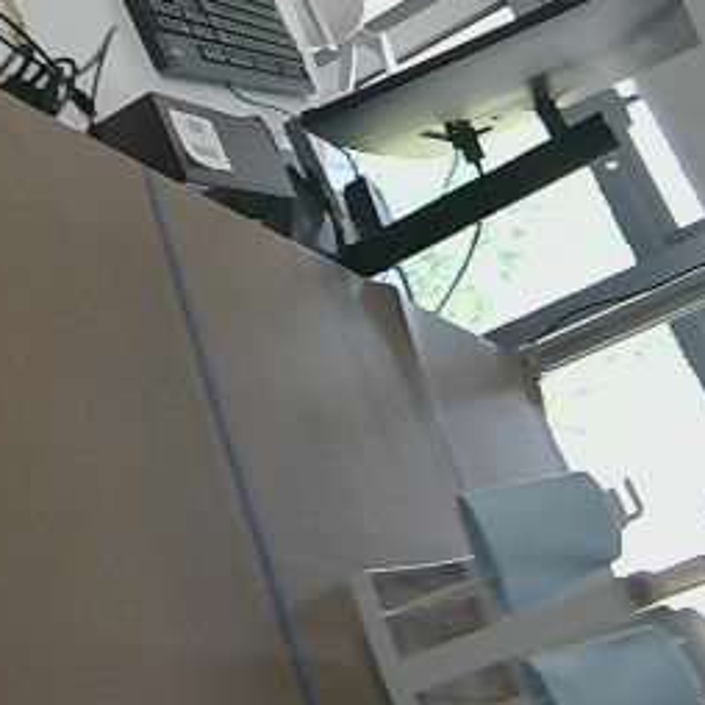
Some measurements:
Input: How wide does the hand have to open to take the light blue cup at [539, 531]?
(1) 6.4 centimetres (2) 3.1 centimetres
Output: (1)
